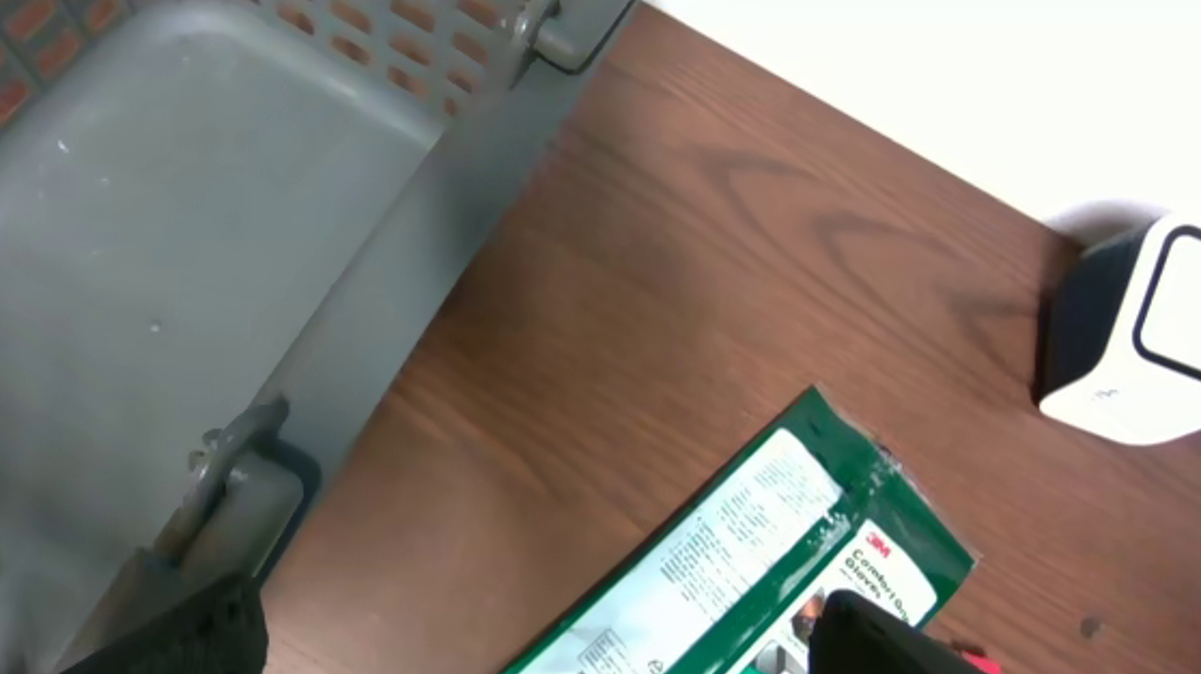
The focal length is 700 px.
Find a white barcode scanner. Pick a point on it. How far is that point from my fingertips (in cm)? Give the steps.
Where the fingertips would meet: at (522, 627), depth: about 9.5 cm
White barcode scanner: at (1128, 358), depth: about 40.9 cm
Ahead = object depth - fingertip depth = 40.9 - 9.5 = 31.4 cm
Right of the fingertips: about 35.6 cm
Down from the fingertips: about -4.6 cm
Straight-line distance = sqrt(ahead^2 + right^2 + down^2) = sqrt(31.4^2 + 35.6^2 + (-4.6)^2) = 47.7 cm
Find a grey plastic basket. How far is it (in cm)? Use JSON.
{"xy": [175, 186], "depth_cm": 38.0}
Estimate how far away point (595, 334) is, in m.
0.423
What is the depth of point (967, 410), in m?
0.453
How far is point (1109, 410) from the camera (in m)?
0.437
